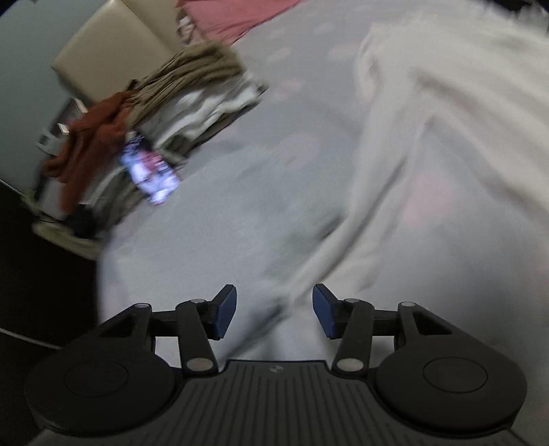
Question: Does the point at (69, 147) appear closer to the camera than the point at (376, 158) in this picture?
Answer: No

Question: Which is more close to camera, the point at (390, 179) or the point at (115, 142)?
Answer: The point at (390, 179)

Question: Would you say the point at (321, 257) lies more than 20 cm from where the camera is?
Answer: Yes

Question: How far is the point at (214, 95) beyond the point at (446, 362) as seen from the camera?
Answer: 33.9 cm

